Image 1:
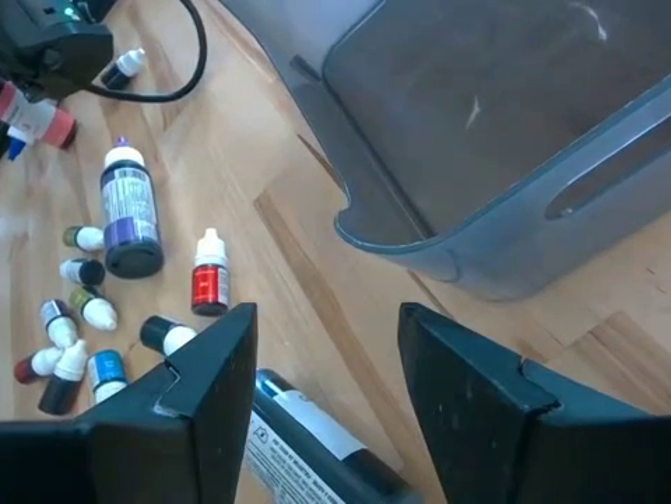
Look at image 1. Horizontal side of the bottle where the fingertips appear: right
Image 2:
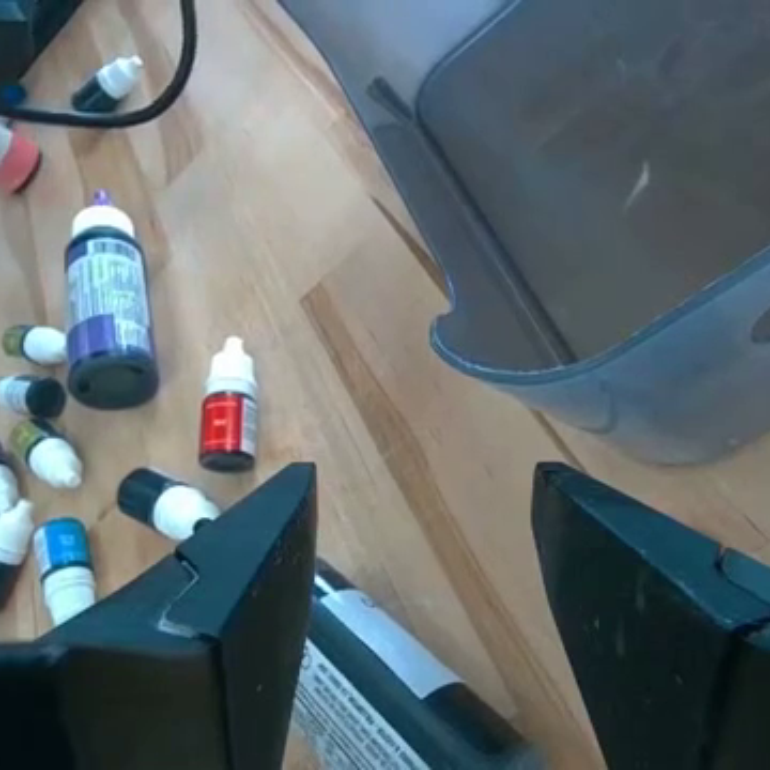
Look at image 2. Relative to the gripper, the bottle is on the left.
